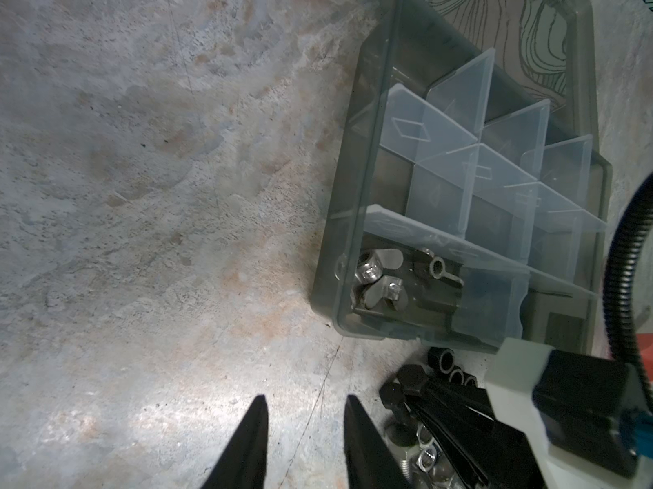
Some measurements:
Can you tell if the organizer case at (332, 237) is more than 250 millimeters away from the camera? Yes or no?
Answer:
no
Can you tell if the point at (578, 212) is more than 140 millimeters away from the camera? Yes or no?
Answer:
yes
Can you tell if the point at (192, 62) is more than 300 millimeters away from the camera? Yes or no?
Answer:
no
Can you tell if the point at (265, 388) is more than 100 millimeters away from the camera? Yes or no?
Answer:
yes
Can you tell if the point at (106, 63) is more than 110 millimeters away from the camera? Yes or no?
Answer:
yes
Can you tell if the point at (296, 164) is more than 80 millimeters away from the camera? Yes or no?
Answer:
yes
